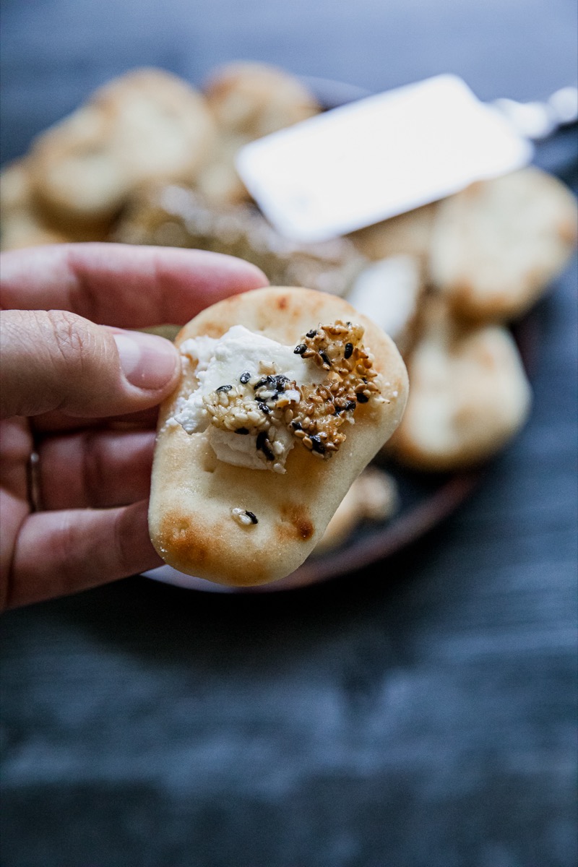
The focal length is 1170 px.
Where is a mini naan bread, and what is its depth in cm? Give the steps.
Location: (264, 493)
Edges: (199, 574), (344, 300)
Apparent size = sqrt((344 - 199)^2 + (574 - 300)^2) = 310 px
True size: about 6.3 cm
Depth = focal length * true size / apparent size = 1170 * 6.3 / 310 = 23.8 cm
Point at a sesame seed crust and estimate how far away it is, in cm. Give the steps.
Location: (300, 402)
Edges: (220, 428), (373, 359)
Apparent size = sqrt((373 - 220)^2 + (428 - 359)^2) = 168 px
True size: about 3.3 cm
Depth = focal length * true size / apparent size = 1170 * 3.3 / 168 = 23.0 cm
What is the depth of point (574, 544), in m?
0.342
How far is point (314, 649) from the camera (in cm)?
33.9
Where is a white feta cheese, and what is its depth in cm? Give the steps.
Location: (230, 372)
Edges: (231, 462), (247, 329)
Apparent size = sqrt((247 - 231)^2 + (462 - 329)^2) = 134 px
True size: about 2.7 cm
Depth = focal length * true size / apparent size = 1170 * 2.7 / 134 = 23.6 cm
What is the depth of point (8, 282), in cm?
28.7
